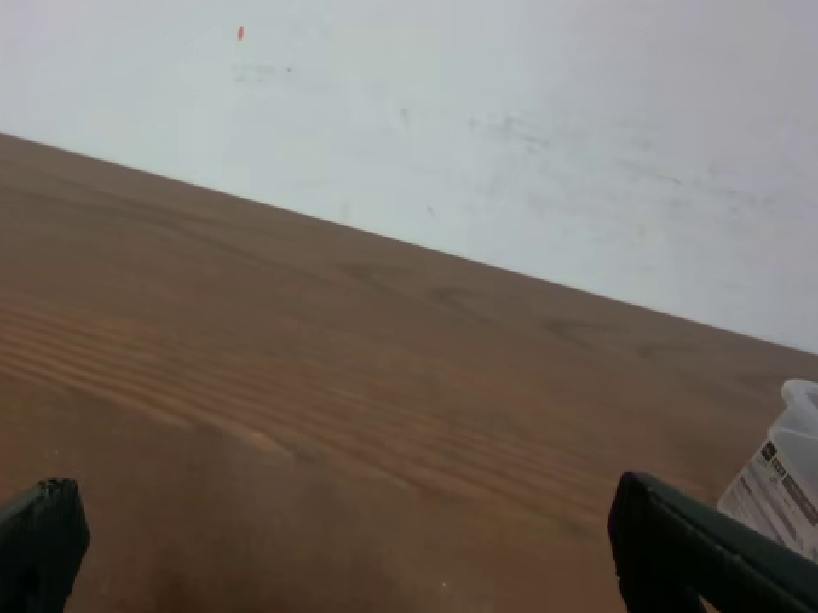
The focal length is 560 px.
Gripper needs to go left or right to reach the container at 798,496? right
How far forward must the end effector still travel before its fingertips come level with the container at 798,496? roughly 152 millimetres
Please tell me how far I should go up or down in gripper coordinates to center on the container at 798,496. 151 millimetres down
